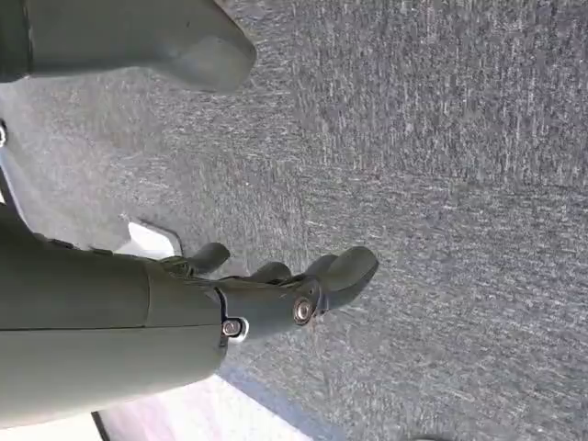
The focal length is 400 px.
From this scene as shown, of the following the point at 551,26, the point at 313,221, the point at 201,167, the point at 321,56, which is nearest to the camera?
the point at 551,26

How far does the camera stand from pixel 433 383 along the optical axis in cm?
75.2

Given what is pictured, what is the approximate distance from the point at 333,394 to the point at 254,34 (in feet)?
2.63

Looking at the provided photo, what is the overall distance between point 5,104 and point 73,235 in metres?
0.75

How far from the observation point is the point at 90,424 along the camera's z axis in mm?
2476

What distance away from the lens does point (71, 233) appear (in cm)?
182.0

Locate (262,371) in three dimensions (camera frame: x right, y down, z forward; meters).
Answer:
(-0.090, 0.424, 1.106)

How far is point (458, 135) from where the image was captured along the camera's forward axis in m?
0.57

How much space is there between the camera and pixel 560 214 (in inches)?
20.80

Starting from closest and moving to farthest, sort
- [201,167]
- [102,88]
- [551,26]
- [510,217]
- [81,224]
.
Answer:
[551,26], [510,217], [201,167], [102,88], [81,224]

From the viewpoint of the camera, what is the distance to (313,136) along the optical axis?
73.0 cm

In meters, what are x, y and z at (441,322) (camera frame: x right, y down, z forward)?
(0.250, 0.175, 0.695)

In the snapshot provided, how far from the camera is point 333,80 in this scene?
66.3 cm

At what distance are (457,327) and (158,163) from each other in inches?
33.71

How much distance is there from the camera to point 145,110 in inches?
41.75

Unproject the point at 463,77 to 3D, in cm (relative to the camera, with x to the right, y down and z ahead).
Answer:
(22.2, -18.8, 53.9)

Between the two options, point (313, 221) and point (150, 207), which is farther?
point (150, 207)

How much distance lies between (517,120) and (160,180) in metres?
0.91

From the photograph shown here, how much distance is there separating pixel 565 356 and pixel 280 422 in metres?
0.80

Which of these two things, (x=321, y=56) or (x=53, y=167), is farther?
(x=53, y=167)

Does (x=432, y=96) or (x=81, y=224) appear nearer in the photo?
(x=432, y=96)

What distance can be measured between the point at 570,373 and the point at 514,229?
22.9 centimetres

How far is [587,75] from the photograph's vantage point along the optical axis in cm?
46.1
